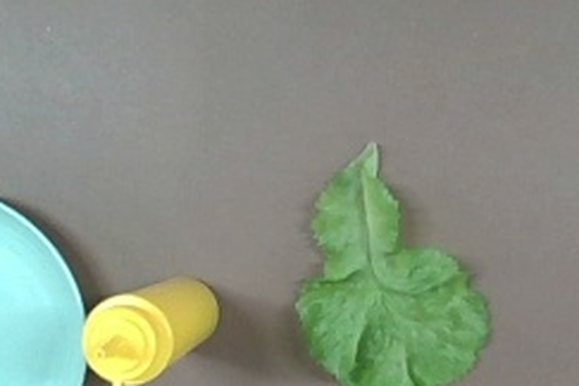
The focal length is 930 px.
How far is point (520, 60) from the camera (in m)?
0.593
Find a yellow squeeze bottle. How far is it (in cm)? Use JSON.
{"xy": [139, 330], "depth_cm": 46.7}
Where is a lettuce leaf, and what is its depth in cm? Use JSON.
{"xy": [394, 318], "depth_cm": 60.4}
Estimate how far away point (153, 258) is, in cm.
61.3
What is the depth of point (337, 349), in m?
0.598
